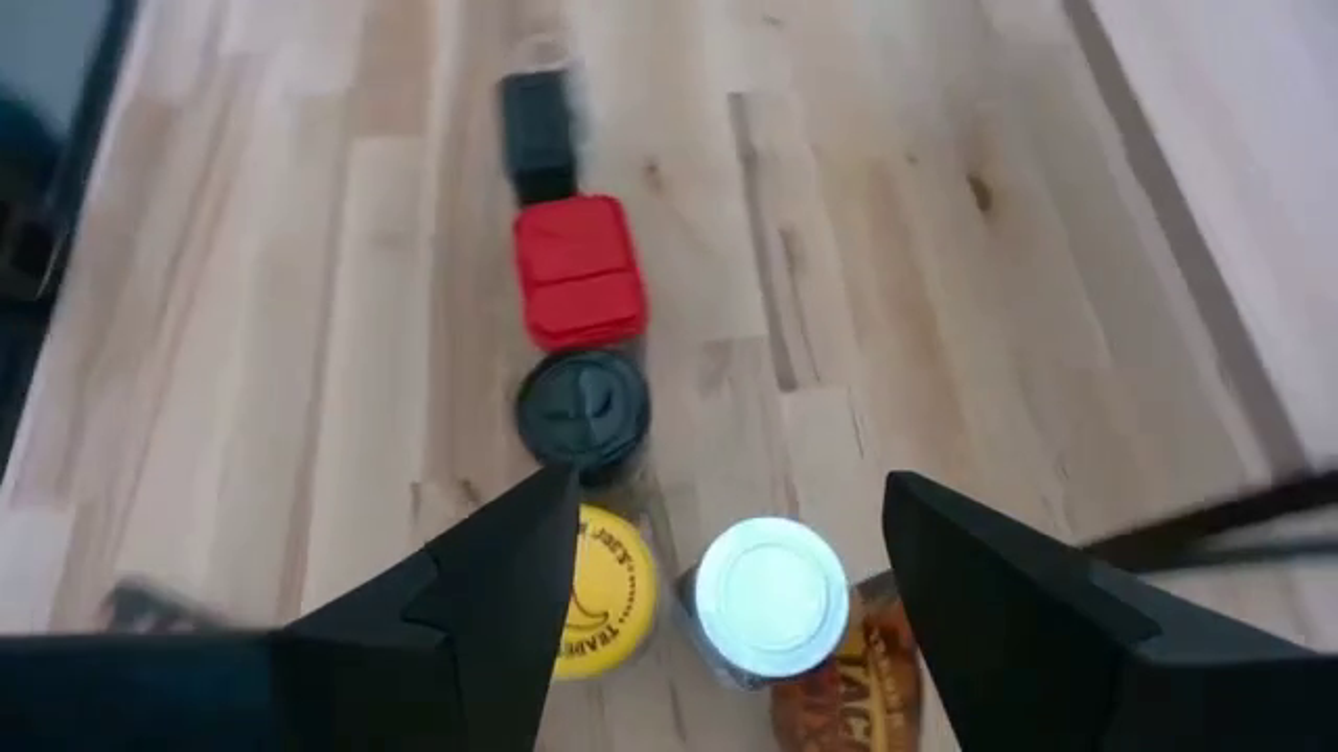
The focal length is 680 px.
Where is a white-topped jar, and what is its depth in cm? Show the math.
Position in the image: (772, 596)
Endpoints: (769, 517), (769, 679)
Size in pixels = 679 - 517 = 162 px
True size ~ 4.5 cm
Distance = focal length * true size / size in pixels = 680 * 4.5 / 162 = 18.9 cm
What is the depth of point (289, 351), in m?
0.336
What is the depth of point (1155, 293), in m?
0.363
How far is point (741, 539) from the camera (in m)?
0.201
